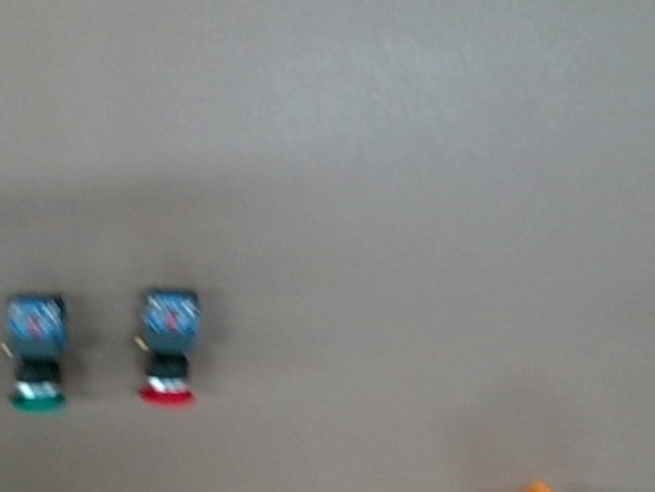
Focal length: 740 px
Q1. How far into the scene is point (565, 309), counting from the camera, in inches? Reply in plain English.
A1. The camera's distance to point (565, 309) comes out to 21.2 inches.

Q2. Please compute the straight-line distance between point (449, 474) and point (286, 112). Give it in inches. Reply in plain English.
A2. Straight-line distance, point (449, 474) to point (286, 112): 11.4 inches.

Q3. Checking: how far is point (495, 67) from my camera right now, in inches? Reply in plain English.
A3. Measured from the camera, point (495, 67) is 19.9 inches away.

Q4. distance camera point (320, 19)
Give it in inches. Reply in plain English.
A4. The depth at point (320, 19) is 19.3 inches.

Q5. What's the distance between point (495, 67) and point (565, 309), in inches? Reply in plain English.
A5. Taking depth into account, point (495, 67) and point (565, 309) are 7.0 inches apart.

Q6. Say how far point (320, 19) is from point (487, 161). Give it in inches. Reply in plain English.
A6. distance from point (320, 19) to point (487, 161) is roughly 5.7 inches

